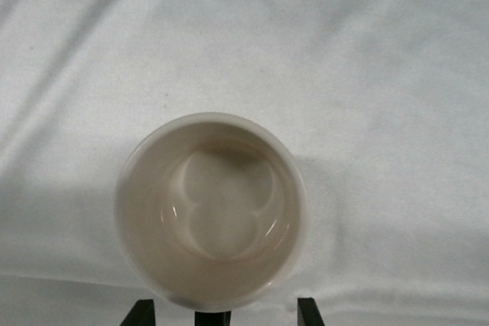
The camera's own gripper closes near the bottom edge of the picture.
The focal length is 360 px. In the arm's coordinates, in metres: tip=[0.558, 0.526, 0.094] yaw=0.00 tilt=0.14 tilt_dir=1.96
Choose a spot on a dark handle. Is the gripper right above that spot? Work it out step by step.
Dark handle: pixel (212, 325)
Spot straight below the gripper: (229, 302)
Gap right in the image: about -0.010 m
Gap up in the image: about -0.014 m
Image right, in the arm's axes = (cos(yaw), sin(yaw)) = (cos(0.00), sin(0.00)) = (1.000, 0.000)
Image up, in the arm's axes = (-sin(yaw), cos(yaw)) = (0.000, 1.000)
Move = gap right * image right + gap up * image up = -0.010 * (1.000, 0.000) + (-0.014) * (0.000, 1.000) = (-0.010, -0.014) m
New position = tip + move = (0.558, 0.526) + (-0.010, -0.014) = (0.548, 0.512) m
Length of the move = sqrt((-0.010)^2 + (-0.014)^2) = 0.017 m
Lined up (within 0.02 m)? 0.017 < 0.02, so yes
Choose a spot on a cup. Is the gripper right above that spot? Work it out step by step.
Cup: pixel (212, 213)
Spot straight below the gripper: (229, 302)
Gap right in the image: about -0.019 m
Gap up in the image: about 0.039 m
Image right, in the arm's axes = (cos(yaw), sin(yaw)) = (cos(0.00), sin(0.00)) = (1.000, 0.000)
Image up, in the arm's axes = (-sin(yaw), cos(yaw)) = (0.000, 1.000)
Move = gap right * image right + gap up * image up = -0.019 * (1.000, 0.000) + 0.039 * (0.000, 1.000) = (-0.019, 0.039) m
New position = tip + move = (0.558, 0.526) + (-0.019, 0.039) = (0.539, 0.565) m
Length of the move = sqrt((-0.019)^2 + 0.039^2) = 0.043 m
Lined up (within 0.02 m)? 0.043 >= 0.02, so no
